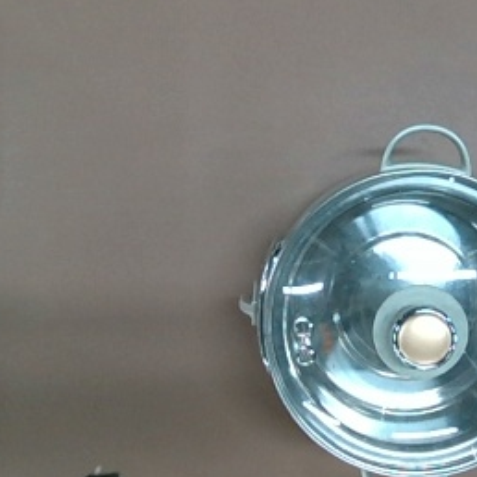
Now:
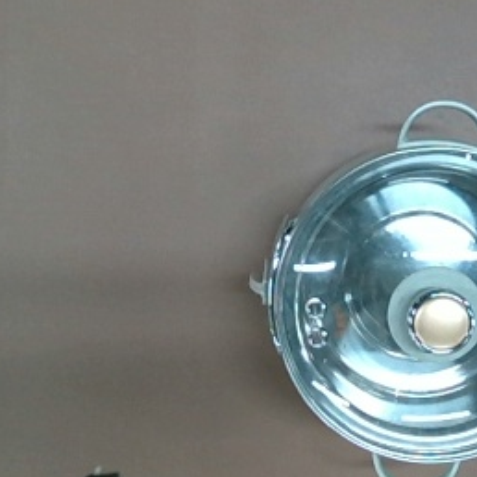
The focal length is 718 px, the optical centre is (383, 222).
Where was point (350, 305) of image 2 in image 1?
[338, 325]
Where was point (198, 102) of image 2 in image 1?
[189, 130]
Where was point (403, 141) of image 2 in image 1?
[387, 164]
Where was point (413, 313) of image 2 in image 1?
[397, 330]
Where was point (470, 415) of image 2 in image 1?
[457, 431]
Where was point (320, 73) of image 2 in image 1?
[307, 100]
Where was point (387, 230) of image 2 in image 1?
[373, 251]
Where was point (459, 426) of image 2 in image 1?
[445, 442]
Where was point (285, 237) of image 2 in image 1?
[273, 259]
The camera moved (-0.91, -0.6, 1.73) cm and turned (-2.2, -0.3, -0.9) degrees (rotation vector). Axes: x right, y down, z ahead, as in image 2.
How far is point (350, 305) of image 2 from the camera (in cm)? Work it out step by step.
In image 1: (338, 325)
Lens distortion: small
Without the rotation = (338, 325) rotated by (2.2, 0.3, 0.9) degrees = (341, 296)
Parallax in x = 341 - 350 = -9 px, too small to triangulate
Depth ≈ 61.0 cm
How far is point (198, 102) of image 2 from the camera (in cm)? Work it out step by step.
In image 1: (189, 130)
Lens distortion: small
Without the rotation = (189, 130) rotated by (2.2, 0.3, 0.9) degrees = (194, 99)
Parallax in x = 194 - 198 = -4 px, too small to triangulate
Depth ≈ 64.9 cm
